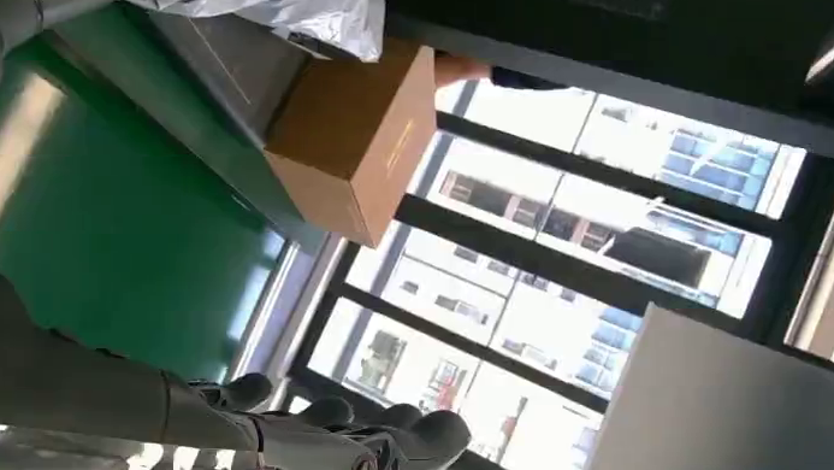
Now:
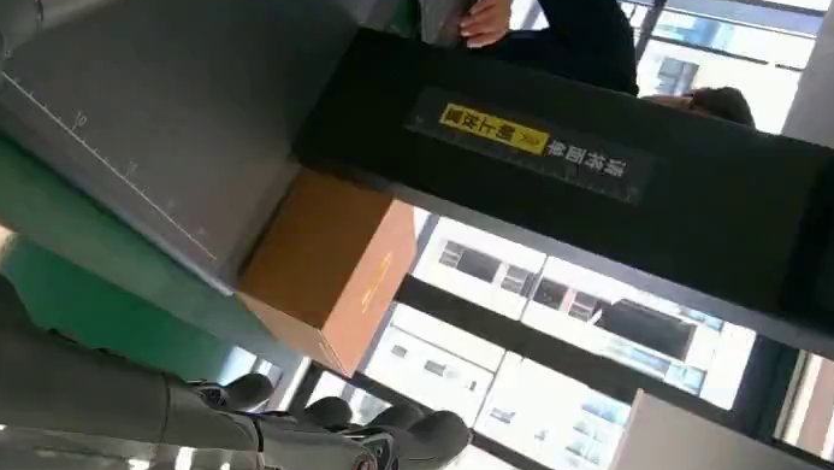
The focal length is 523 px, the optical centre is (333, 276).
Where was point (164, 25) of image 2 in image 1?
out of view
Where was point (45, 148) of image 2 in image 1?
out of view
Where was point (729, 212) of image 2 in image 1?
[756, 19]
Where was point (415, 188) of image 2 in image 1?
[448, 27]
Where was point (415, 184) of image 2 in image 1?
[441, 23]
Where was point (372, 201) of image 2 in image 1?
[396, 55]
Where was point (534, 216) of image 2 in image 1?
[560, 42]
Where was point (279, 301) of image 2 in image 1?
[309, 158]
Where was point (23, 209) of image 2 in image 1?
[76, 19]
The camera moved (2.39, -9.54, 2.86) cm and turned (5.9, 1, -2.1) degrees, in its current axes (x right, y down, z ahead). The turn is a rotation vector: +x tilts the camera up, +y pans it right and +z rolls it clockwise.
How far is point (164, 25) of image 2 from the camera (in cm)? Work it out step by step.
In image 1: out of view, so can't triangulate
Depth by eye ≈ 30.2 cm
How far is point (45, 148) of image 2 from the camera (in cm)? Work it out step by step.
In image 1: out of view, so can't triangulate
Depth by eye ≈ 27.5 cm
